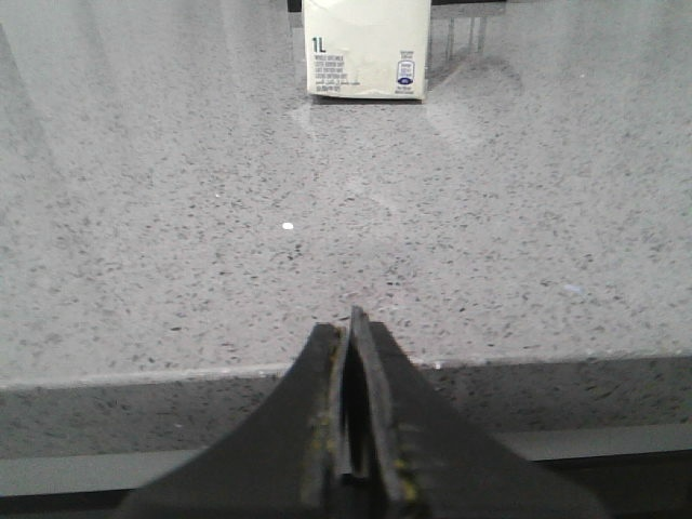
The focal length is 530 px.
less depth (the point at x=110, y=269 vs the point at x=77, y=443) ... The point at x=77, y=443.
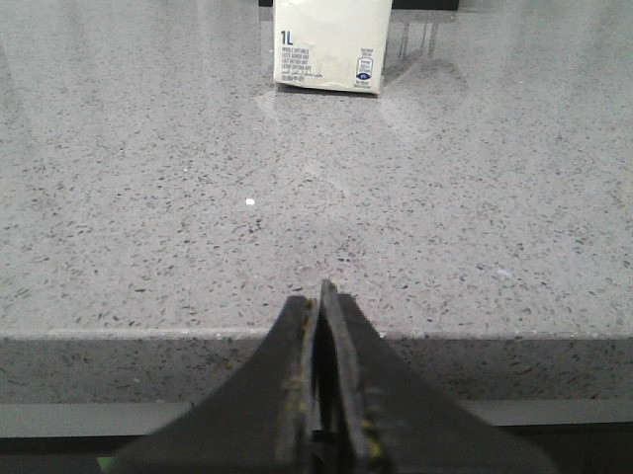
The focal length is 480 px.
less depth (the point at x=531, y=100 vs the point at x=156, y=231) ... The point at x=156, y=231.
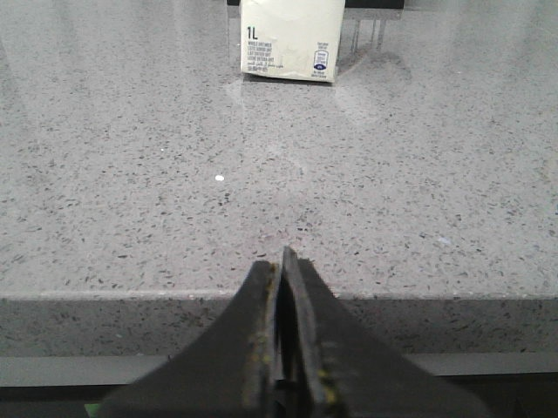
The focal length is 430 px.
less depth (the point at x=450, y=79 vs the point at x=64, y=357) ... The point at x=64, y=357.
